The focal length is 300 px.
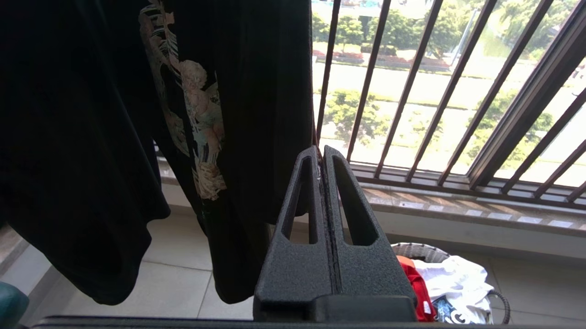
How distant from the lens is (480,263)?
1285mm

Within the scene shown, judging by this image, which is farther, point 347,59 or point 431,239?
point 431,239

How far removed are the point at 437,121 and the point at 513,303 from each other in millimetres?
824

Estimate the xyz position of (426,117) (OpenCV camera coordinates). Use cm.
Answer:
(45.1, -17.3, 101.1)

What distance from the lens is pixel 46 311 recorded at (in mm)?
1076

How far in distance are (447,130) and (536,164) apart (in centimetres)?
39.4

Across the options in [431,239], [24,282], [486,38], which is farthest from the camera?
[431,239]

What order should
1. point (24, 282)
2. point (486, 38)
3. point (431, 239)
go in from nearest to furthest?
point (486, 38) → point (24, 282) → point (431, 239)

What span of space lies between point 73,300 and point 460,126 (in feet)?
5.06

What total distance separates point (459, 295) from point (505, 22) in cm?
76.0

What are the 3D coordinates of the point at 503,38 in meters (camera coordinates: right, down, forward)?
(0.572, -0.356, 0.806)

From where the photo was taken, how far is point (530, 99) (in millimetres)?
917

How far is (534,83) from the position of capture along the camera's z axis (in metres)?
0.90

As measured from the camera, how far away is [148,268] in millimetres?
1200

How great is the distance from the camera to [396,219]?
1.21 metres

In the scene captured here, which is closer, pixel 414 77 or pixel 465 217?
pixel 414 77

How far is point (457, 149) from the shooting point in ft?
3.48

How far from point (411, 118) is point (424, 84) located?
13.0 cm

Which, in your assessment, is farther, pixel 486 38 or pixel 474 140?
pixel 474 140

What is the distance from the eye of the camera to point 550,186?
3.839 feet

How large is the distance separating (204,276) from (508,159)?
1.26 m

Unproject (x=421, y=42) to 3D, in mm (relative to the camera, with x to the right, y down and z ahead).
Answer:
(354, -350, 824)

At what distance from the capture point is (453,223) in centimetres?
118.8
